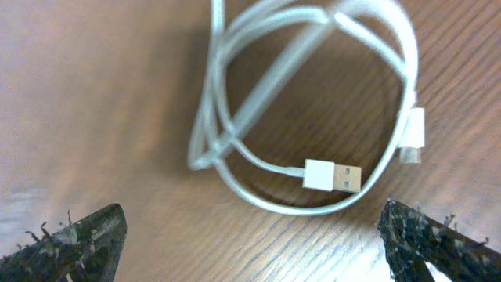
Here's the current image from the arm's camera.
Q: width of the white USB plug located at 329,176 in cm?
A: ~1.4 cm
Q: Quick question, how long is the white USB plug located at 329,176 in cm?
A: ~2.7 cm
